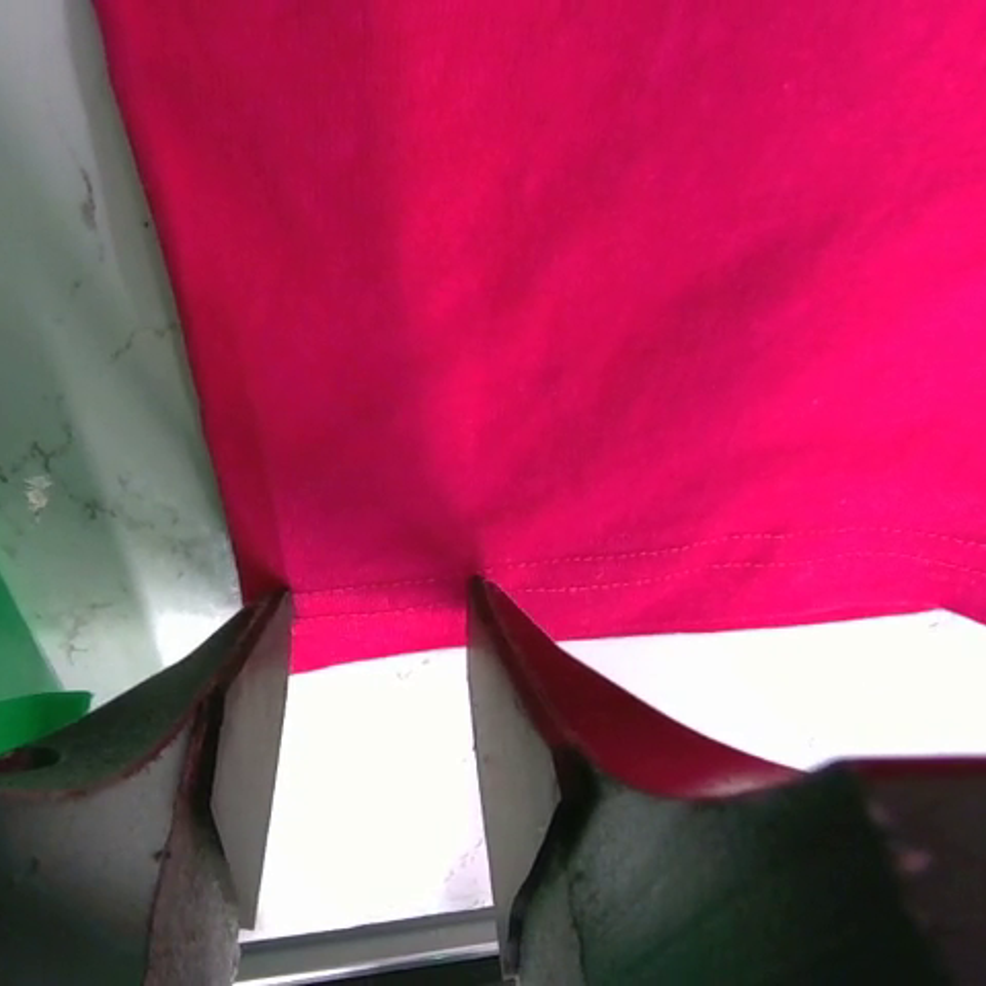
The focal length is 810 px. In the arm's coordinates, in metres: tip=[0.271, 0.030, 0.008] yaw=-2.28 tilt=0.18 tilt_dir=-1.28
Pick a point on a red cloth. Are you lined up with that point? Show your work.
Red cloth: at (609, 307)
Where the gripper would land: (371, 594)
Offset right in the picture ≈ 0.035 m
Offset up in the picture ≈ 0.058 m
Picture right, in the arm's axes = (cos(yaw), sin(yaw)) = (cos(-2.28), sin(-2.28)) = (-0.651, -0.759)
Picture up, in the arm's axes = (-sin(yaw), cos(yaw)) = (0.759, -0.651)
Move = offset right · picture right + offset up · picture up = 0.035 · (-0.651, -0.759) + 0.058 · (0.759, -0.651) = (0.021, -0.064) m
Target = tip + move = (0.271, 0.030) + (0.021, -0.064) = (0.292, -0.034) m
Length of the move = √(0.021² + (-0.064)²) = 0.067 m
Lined up (within 0.02 m)? 0.067 ≥ 0.02, so no
